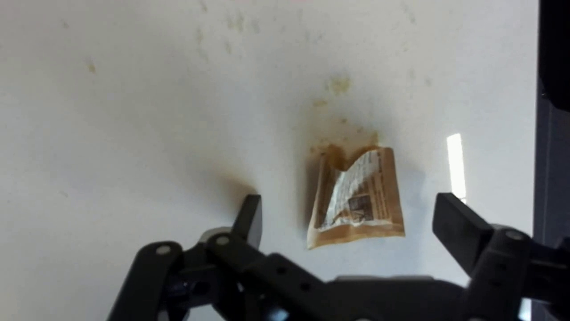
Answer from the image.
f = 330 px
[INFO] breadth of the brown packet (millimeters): 38
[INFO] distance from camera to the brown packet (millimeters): 153
